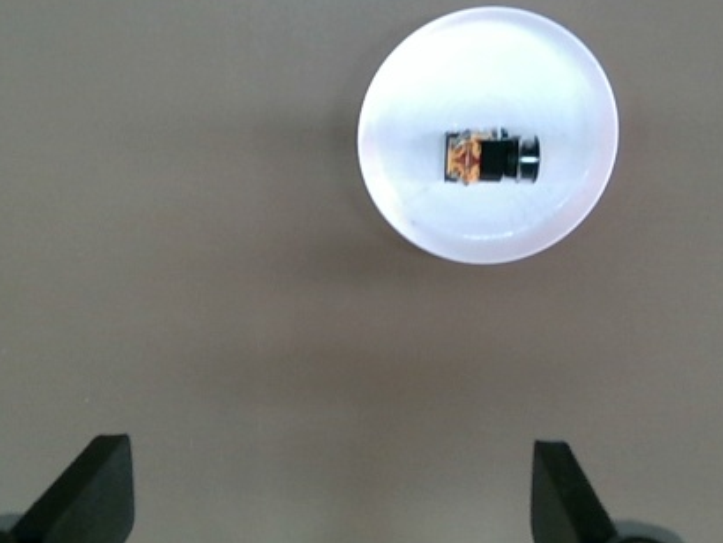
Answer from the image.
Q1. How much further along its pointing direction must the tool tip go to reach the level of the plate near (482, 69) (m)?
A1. Roughly 0.335 meters

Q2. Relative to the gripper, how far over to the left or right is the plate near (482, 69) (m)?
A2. Right by 0.084 meters

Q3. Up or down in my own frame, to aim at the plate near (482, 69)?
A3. Up

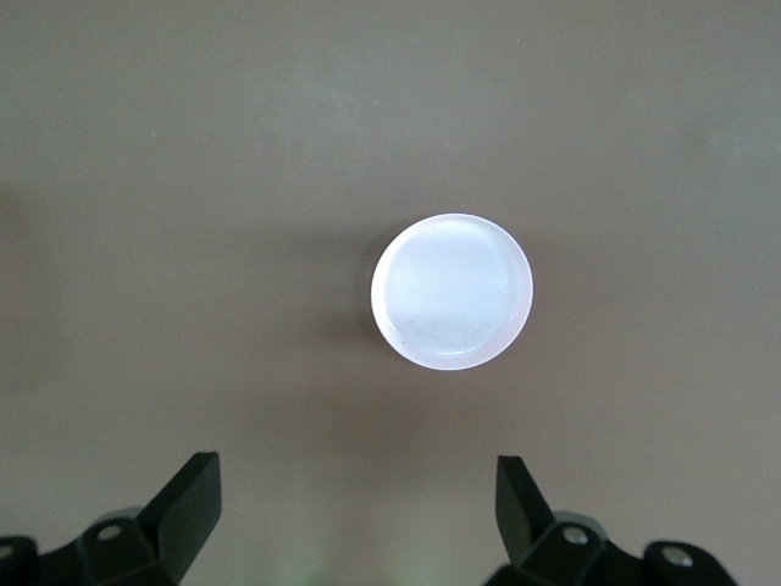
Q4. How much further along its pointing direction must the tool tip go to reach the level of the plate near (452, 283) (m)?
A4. Roughly 0.392 meters

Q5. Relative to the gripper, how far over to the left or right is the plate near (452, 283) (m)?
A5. Right by 0.083 meters

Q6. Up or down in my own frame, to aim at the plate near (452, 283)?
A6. Up

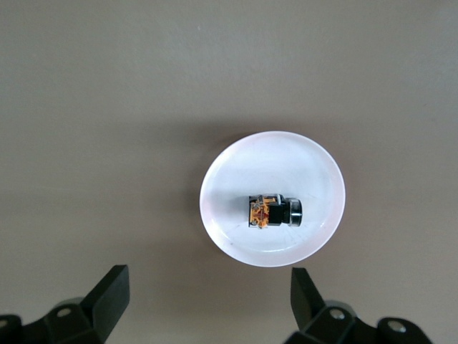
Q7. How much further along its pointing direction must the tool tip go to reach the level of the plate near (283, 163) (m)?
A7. Roughly 0.191 meters

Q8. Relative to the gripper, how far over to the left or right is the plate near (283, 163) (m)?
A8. Right by 0.079 meters

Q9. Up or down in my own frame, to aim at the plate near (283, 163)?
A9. Up

